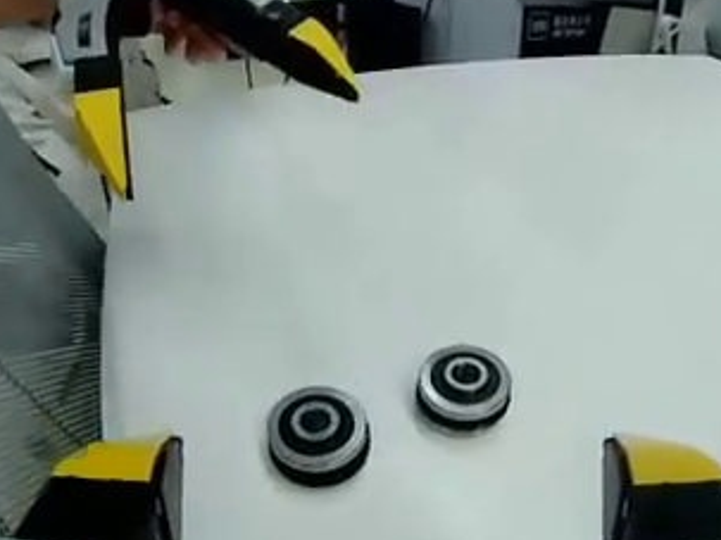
Q1. Where along the depth axis is point (x=141, y=365), counting from the camera, in inches? Number only.
A1. 10.0

Q2. Has point (x=472, y=98) got more than 50 inches of space between it and the camera? (yes/no)
A2. no

Q3. Q: distance between point (x=472, y=98) and point (x=105, y=324), in inches? Number only.
A3. 19.0

Q4. So how far away from us is point (x=105, y=324) in this picture, in inches? Number only.
A4. 10.9

Q5. quick q: point (x=377, y=469) under 10 inches from the cam? (yes/no)
A5. yes

